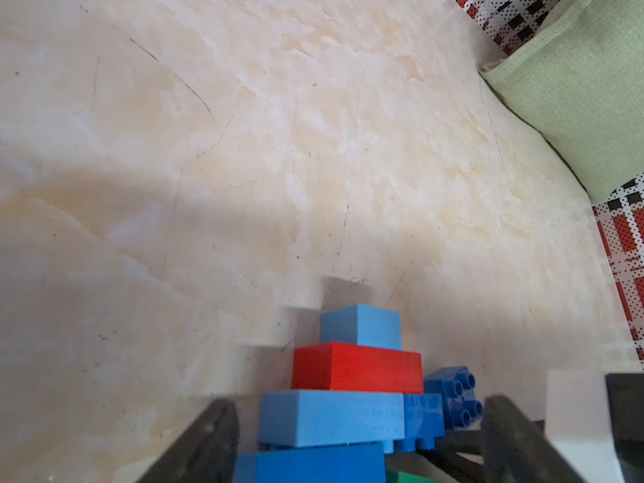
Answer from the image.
The spot at pixel 488,209 — depth? Answer in m.

0.375 metres

The spot at pixel 105,121 — depth? Answer in m.

0.169 metres

The spot at pixel 572,299 — depth? Answer in m.

0.451 metres

The spot at pixel 514,315 — depth? Answer in m.

0.346 metres

The spot at pixel 189,135 — depth? Answer in m.

0.192 metres

The spot at pixel 91,147 — depth? Answer in m.

0.164 metres

Roughly how far is the spot at pixel 189,135 from the spot at pixel 444,384 in the actual scene? Answer in m.

0.203 metres

What's the distance to the spot at pixel 444,384 from the camera position? Answer in m.

0.238 metres

